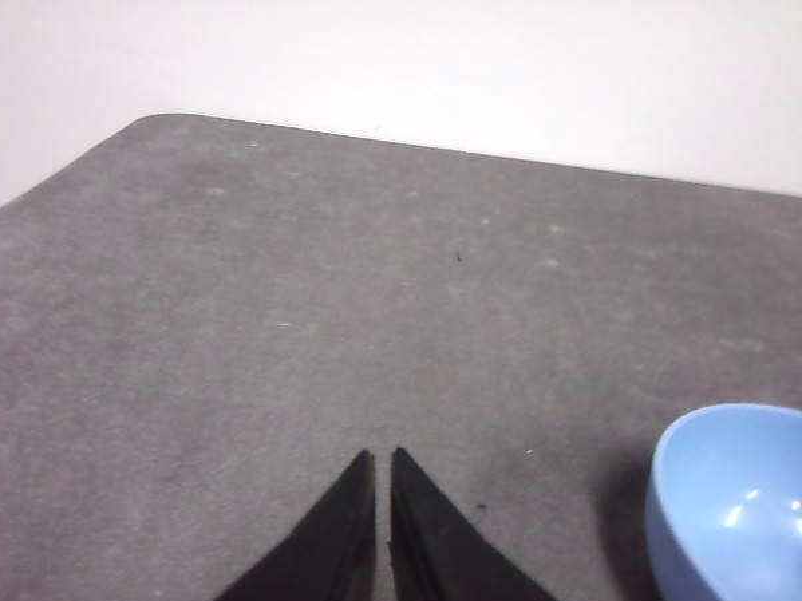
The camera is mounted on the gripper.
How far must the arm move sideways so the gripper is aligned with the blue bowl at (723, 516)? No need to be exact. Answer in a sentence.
Compared with the fingertips, the blue bowl sits off to the side by 15 cm right.
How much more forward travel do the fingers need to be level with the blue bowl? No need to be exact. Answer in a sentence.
The fingertips would draw even with the blue bowl after a forward move of 12 cm.
